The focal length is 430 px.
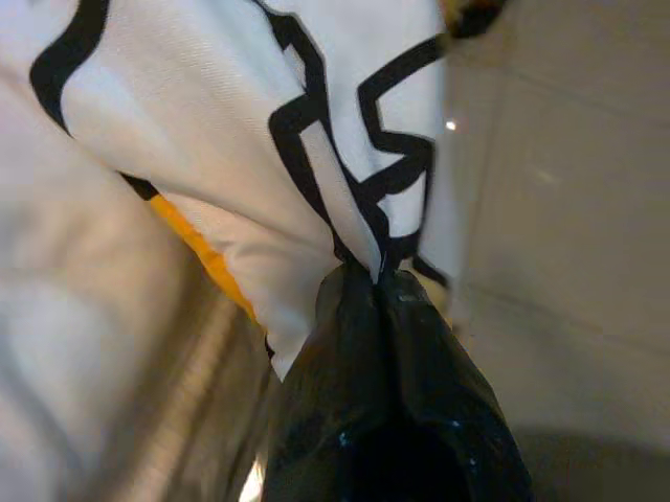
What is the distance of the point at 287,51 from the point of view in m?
0.087

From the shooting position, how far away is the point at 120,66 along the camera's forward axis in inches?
3.34

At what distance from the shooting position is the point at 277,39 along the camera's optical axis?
87 millimetres

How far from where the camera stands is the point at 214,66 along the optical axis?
81 mm

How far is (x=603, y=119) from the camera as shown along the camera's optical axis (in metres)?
0.937

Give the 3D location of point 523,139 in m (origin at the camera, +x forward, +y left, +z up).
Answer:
(0.883, -0.379, 0.234)

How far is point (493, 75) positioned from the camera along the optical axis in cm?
92.3

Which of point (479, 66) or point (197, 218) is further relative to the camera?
point (479, 66)

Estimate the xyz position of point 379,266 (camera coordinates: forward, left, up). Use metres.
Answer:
(0.088, -0.008, -0.003)

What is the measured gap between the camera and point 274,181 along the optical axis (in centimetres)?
8.9

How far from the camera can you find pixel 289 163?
8.5cm

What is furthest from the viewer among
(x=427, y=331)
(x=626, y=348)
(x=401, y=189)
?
(x=626, y=348)

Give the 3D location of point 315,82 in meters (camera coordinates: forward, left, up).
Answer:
(0.088, 0.005, 0.035)

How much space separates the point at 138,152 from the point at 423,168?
2.50 inches

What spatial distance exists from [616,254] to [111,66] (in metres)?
0.960

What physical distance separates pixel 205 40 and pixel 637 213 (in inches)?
39.98

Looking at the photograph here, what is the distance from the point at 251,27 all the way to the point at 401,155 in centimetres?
4.0

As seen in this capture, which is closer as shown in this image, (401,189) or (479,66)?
(401,189)

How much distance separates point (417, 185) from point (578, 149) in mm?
963

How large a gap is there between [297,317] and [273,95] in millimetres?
53

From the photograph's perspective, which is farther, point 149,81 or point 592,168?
point 592,168

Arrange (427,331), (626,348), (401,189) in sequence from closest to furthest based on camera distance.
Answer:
(427,331)
(401,189)
(626,348)

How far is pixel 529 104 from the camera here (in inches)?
36.03
